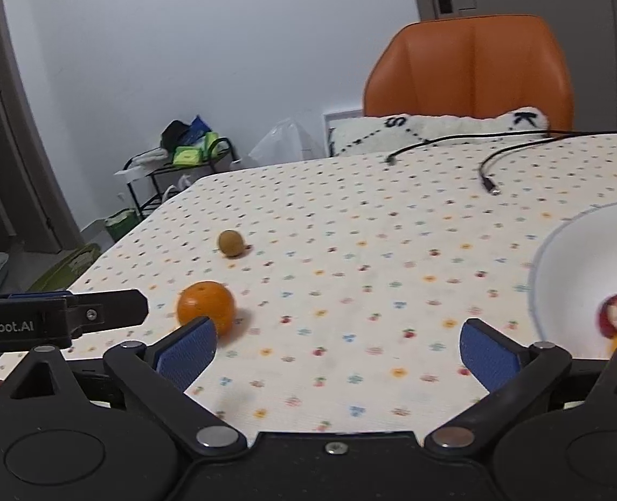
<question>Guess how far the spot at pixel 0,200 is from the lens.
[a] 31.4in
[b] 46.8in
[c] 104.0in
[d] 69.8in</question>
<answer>[c] 104.0in</answer>
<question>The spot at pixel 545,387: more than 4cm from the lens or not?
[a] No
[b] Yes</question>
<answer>[b] Yes</answer>
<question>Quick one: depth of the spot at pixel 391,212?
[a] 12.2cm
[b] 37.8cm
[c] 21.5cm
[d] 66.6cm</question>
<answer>[b] 37.8cm</answer>
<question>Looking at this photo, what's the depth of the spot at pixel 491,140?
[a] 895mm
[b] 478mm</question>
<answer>[b] 478mm</answer>
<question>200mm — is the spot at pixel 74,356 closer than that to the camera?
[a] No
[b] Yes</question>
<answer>[a] No</answer>
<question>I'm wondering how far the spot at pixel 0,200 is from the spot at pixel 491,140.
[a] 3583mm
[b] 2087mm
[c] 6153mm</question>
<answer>[a] 3583mm</answer>
